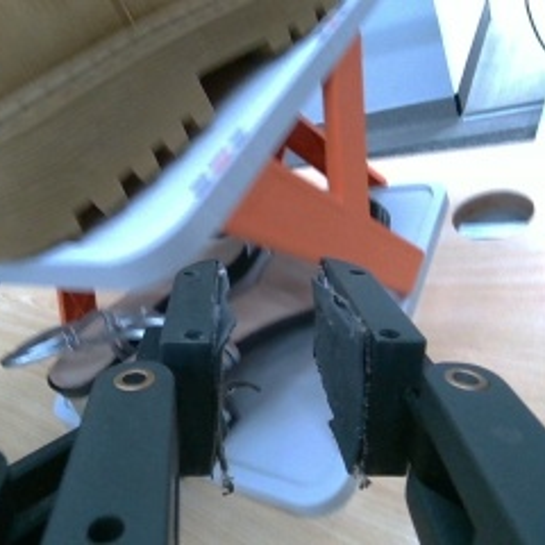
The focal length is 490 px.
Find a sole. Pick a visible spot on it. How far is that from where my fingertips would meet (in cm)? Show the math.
Where the fingertips would meet: pixel (267, 309), depth ≈ 11.2 cm
Sole: pixel (44, 164), depth ≈ 15.9 cm
Forward = object depth - fingertip depth = 15.9 - 11.2 = 4.7 cm
Right of the fingertips ≈ -6.8 cm
Down from the fingertips ≈ -4.3 cm
Total distance = sqrt(forward^2 + right^2 + down^2) = sqrt(4.7^2 + (-6.8)^2 + (-4.3)^2) = 9.3 cm
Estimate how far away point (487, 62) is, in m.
1.721
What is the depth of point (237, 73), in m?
0.218
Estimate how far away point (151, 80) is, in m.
0.171
